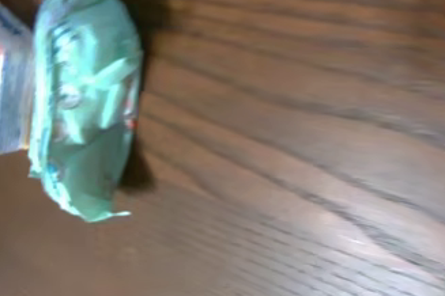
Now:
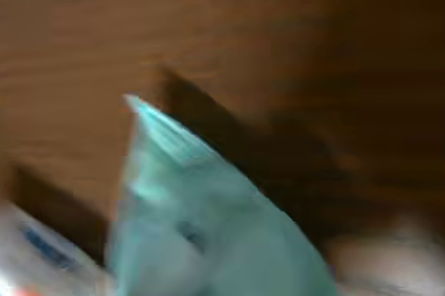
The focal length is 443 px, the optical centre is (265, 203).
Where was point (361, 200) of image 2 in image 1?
[169, 10]
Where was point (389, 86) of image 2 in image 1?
out of view
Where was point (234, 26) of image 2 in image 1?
out of view
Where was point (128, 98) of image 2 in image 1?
out of view
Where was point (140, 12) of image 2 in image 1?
out of view
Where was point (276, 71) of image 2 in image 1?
out of view
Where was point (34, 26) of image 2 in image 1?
out of view
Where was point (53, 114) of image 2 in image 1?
out of view
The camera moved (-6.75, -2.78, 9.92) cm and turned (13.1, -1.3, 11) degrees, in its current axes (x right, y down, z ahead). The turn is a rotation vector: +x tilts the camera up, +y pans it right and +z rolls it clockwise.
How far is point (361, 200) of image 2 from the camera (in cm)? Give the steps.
Match in image 1: (169, 10)
Lens distortion: small
Corrected for the turn = (169, 10) rotated by (-13.1, 1.3, -11) degrees = (162, 140)
Parallax in x = 162 - 361 = -199 px
Pixels from centre = 162 - 265 = -103 px
Depth = (focal length * move right - pixels from centre * move ahead) / parallax = (443 * (-6.75) - (-103) * 9.92) / (-199) = (-2990.25 - (-1021.76)) / (-199) = -1968.49 / (-199) = 9.9 cm
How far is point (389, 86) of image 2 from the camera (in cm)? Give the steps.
Match in image 1: out of view, so can't triangulate
Depth ≈ 8.9 cm
